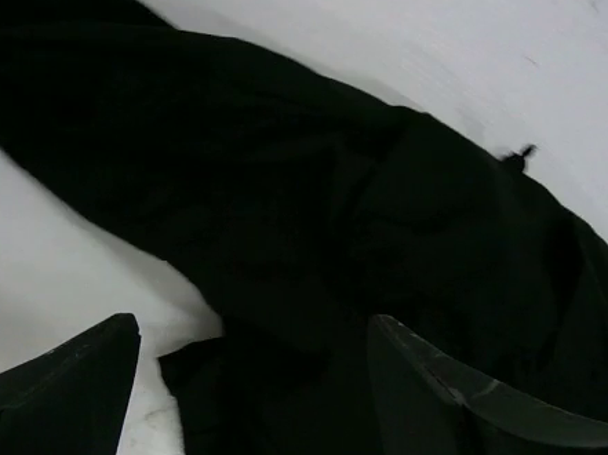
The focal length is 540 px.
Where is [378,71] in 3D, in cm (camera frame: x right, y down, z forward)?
(4.6, -9.6, 34.4)

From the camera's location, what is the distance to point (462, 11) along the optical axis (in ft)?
1.188

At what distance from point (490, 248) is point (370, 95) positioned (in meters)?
0.115

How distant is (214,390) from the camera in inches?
11.51

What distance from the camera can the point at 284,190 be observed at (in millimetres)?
304

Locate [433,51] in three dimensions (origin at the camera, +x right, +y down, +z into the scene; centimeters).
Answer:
(8.2, -11.1, 35.5)

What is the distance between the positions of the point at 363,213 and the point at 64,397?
0.229 m

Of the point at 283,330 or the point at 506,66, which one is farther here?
the point at 506,66

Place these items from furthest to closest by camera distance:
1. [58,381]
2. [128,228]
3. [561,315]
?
[561,315]
[128,228]
[58,381]

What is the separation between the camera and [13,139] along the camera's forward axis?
280 millimetres

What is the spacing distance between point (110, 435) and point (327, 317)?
0.190 m

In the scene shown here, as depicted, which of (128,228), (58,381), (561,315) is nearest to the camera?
(58,381)

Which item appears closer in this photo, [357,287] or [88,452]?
[88,452]

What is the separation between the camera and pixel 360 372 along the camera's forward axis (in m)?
0.304

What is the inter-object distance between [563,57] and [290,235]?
235 millimetres

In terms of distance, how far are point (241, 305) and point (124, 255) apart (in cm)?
7.1

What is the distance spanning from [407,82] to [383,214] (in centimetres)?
9.5

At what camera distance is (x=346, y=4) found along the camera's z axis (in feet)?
1.114

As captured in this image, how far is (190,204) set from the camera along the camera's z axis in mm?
295

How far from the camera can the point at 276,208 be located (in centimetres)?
30.3

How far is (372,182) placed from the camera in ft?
1.015

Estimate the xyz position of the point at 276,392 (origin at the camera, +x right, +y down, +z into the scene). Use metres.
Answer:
(-0.016, 0.092, 0.296)

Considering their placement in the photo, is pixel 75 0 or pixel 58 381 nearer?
pixel 58 381
